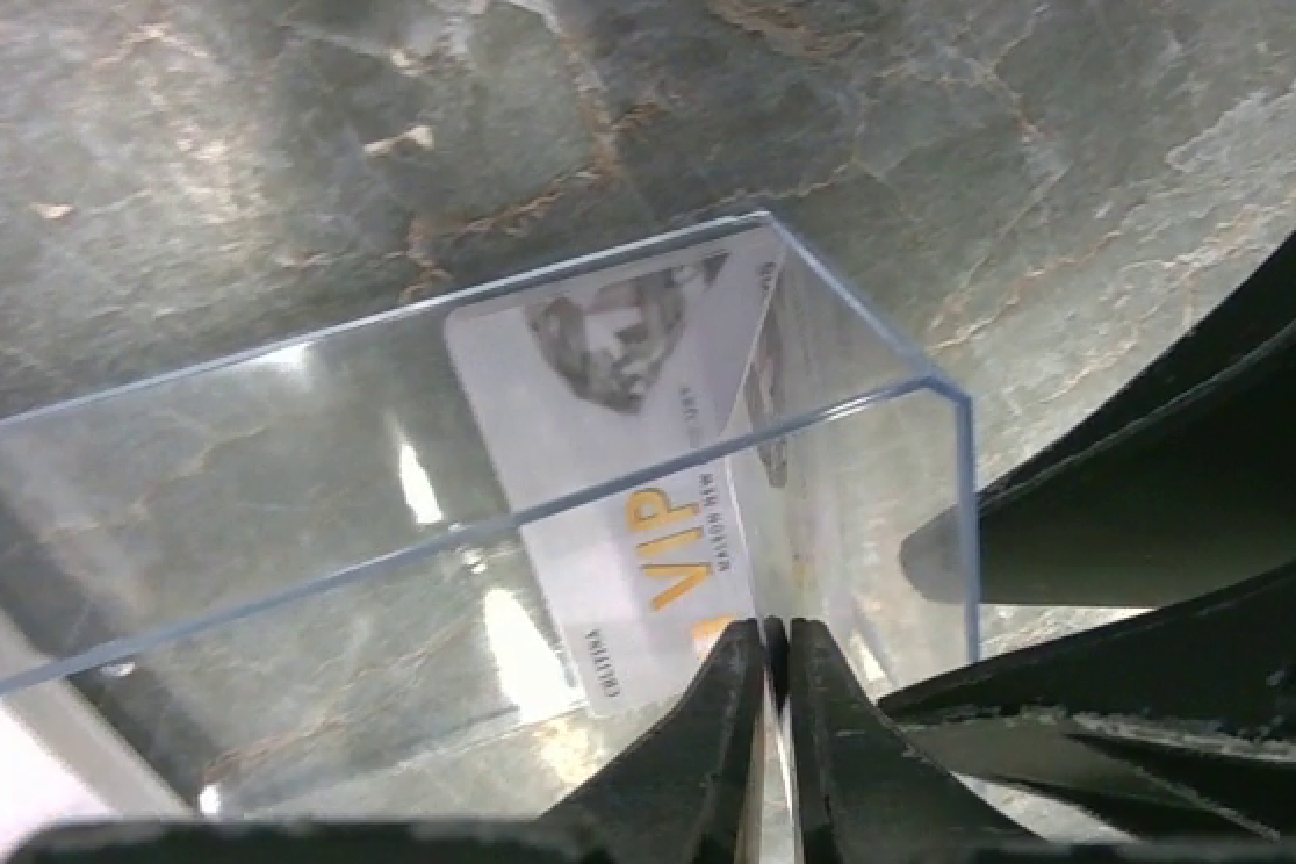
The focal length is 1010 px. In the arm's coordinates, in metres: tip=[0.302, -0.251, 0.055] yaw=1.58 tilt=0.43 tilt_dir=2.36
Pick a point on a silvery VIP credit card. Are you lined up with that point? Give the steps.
Silvery VIP credit card: at (625, 454)
Going straight down, the gripper lands at: (711, 506)
Error right in the picture ≈ -0.014 m
Error up in the picture ≈ 0.015 m
Picture right, in the arm's axes = (cos(yaw), sin(yaw)) = (cos(1.58), sin(1.58)) = (-0.009, 1.000)
Picture up, in the arm's axes = (-sin(yaw), cos(yaw)) = (-1.000, -0.009)
Move = error right · picture right + error up · picture up = -0.014 · (-0.009, 1.000) + 0.015 · (-1.000, -0.009) = (-0.015, -0.014) m
Target = tip + move = (0.302, -0.251) + (-0.015, -0.014) = (0.287, -0.265) m
Length of the move = √((-0.015)² + (-0.014)²) = 0.021 m
Lined up (within 0.02 m)? 0.021 ≥ 0.02, so no
